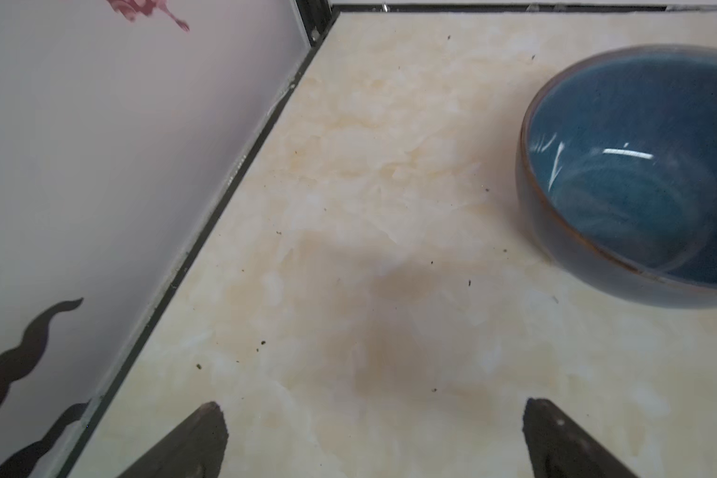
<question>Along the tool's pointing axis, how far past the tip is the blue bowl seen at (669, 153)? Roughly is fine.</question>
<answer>13 centimeters.</answer>
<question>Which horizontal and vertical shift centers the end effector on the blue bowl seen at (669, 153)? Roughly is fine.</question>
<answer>18 centimeters to the right and 5 centimeters up.</answer>
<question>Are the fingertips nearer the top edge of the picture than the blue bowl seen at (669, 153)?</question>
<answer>No.</answer>
